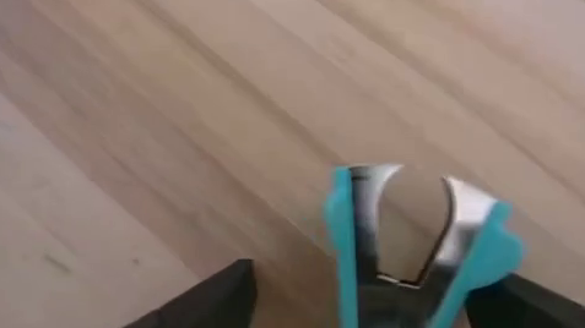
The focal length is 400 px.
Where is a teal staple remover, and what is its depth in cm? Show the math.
Pixel: (397, 313)
Edge pixels: (339, 284), (519, 263)
Size in pixels = sqrt((519 - 339)**2 + (284 - 263)**2) = 181 px
Real size ~ 3.9 cm
Depth = focal length * real size / size in pixels = 400 * 3.9 / 181 = 8.6 cm
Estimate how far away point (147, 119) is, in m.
0.116
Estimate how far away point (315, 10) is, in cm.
12.3
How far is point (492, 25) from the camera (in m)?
0.124
